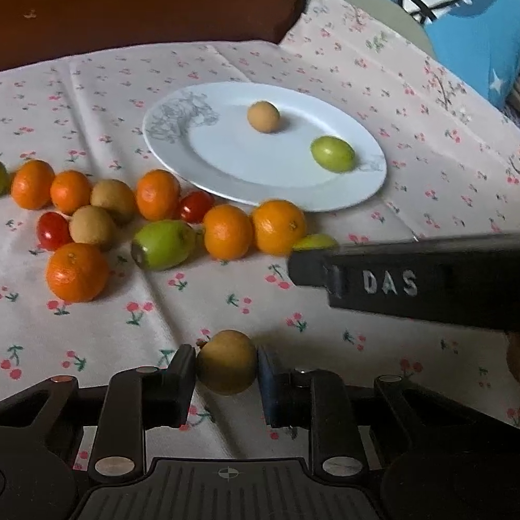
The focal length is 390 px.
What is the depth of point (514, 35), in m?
0.258
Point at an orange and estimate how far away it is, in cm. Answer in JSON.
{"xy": [77, 267], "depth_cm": 18.1}
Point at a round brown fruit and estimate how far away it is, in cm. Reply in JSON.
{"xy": [227, 360], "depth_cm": 13.9}
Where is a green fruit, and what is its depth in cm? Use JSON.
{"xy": [161, 245], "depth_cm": 20.0}
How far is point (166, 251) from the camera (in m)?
0.202
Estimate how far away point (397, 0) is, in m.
0.343
